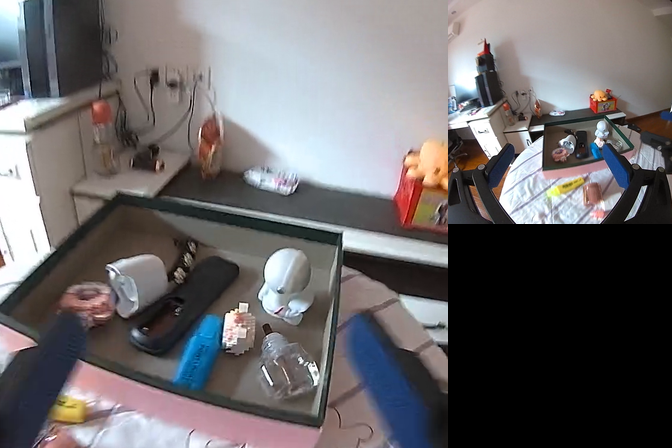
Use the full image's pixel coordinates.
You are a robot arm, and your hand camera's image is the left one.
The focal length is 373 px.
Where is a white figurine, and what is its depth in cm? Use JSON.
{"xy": [286, 285], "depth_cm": 32.9}
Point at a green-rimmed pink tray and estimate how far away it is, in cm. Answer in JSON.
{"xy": [173, 402], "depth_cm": 23.8}
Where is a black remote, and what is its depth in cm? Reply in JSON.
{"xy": [185, 306], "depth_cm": 34.9}
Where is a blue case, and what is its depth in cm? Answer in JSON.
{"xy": [200, 351], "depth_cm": 30.4}
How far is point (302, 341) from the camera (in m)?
0.329
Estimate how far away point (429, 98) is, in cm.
107.8
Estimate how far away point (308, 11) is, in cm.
107.5
